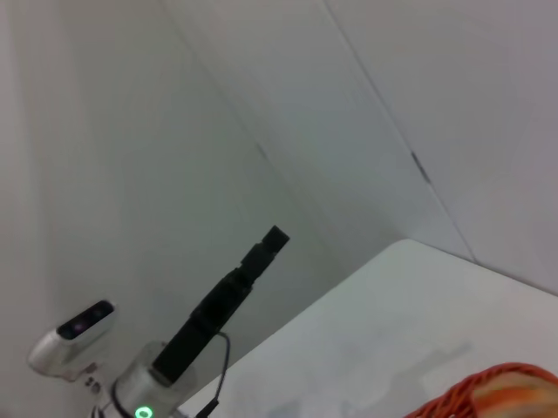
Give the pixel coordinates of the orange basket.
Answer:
(488, 400)

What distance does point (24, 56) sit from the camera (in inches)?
37.47

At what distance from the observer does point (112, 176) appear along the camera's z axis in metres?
1.030

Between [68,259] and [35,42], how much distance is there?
0.404 m

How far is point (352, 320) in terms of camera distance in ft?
2.445

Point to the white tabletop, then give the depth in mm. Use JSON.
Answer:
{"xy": [384, 331], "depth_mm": 681}

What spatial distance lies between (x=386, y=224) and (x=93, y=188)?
56.8 centimetres

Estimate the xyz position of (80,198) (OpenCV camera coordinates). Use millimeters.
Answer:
(-391, -23, 1018)

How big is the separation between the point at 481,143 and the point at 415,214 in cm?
23.1

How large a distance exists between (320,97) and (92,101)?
48.8 cm

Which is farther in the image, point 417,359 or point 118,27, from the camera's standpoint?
point 118,27

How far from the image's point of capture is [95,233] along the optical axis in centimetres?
103.7

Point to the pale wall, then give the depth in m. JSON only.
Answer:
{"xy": [262, 104], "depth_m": 0.941}

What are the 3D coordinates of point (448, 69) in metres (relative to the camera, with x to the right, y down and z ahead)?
(0.146, -0.126, 0.474)

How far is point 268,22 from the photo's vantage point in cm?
73.0

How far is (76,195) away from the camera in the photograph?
39.97 inches

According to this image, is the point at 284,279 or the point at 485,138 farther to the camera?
the point at 284,279

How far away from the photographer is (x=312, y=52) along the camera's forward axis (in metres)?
0.680

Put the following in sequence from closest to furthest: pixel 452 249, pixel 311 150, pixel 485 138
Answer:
pixel 485 138 → pixel 452 249 → pixel 311 150

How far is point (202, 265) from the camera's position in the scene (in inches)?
44.01
